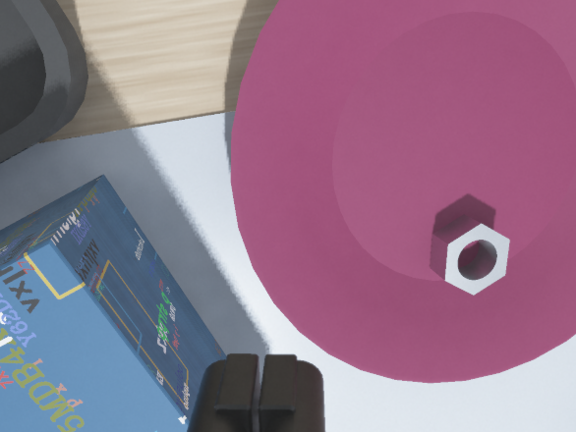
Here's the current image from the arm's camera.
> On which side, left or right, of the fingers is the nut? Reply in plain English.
Right, I think.
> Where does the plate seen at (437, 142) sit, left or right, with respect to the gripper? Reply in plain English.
I'd say right.
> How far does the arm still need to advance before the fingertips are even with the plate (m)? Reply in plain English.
Roughly 0.167 meters ahead of the tips.
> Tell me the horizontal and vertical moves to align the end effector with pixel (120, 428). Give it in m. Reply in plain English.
You'd go 0.049 meters to the left and 0.051 meters down.
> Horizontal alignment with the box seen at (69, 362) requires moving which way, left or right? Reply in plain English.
From what I can see, left.
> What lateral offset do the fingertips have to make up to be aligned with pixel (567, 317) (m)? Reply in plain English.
0.145 meters to the right or so.
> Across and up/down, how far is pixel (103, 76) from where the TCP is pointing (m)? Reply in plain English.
I'd say 0.077 meters to the left and 0.041 meters up.
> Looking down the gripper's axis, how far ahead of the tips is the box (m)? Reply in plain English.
0.044 meters or so.
